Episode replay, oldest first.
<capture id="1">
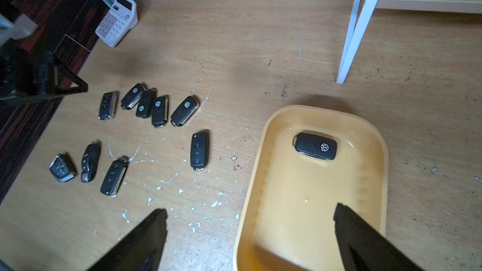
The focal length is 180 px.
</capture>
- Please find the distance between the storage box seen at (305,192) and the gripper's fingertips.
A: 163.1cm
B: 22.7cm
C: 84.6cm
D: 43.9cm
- B
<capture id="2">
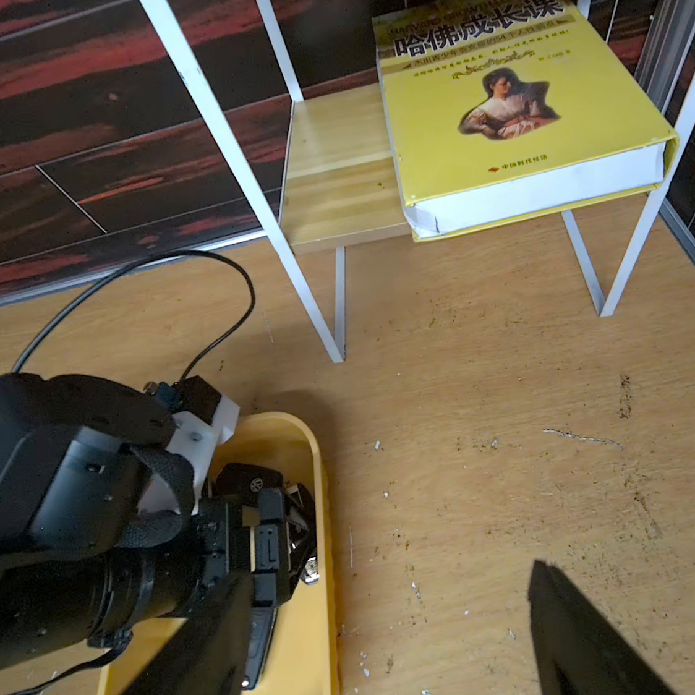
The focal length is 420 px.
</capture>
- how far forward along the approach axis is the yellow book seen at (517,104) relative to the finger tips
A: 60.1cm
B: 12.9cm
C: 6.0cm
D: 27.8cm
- D
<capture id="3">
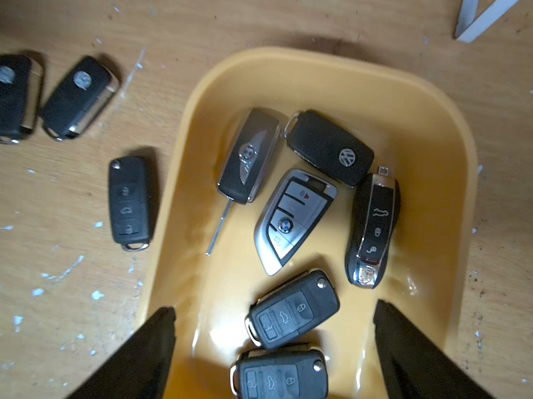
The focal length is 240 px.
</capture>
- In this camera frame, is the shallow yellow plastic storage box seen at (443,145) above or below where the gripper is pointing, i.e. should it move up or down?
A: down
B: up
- B
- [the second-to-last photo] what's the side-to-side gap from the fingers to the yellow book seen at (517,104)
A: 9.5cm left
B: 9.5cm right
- B
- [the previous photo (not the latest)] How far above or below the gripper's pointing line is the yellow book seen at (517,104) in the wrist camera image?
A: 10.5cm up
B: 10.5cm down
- A
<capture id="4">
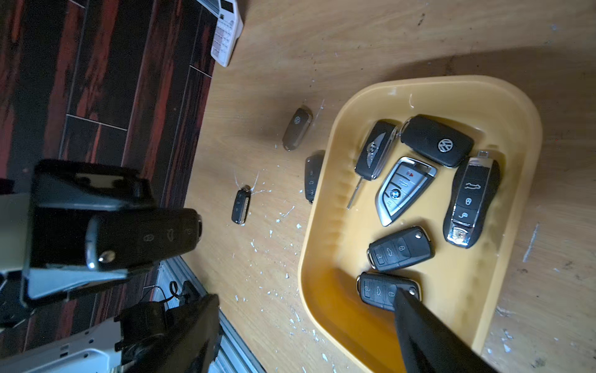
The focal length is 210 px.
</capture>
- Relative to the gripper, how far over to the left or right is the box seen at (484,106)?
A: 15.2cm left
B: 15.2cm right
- B
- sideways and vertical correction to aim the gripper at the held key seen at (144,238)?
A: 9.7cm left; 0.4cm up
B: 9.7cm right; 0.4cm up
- A
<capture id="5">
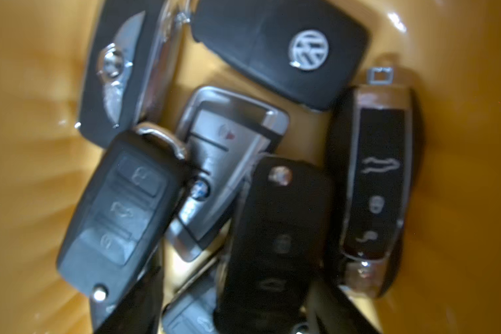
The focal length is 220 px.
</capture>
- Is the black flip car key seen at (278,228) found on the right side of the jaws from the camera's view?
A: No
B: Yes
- B
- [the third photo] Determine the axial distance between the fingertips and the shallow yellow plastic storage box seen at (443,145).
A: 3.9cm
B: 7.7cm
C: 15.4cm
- B
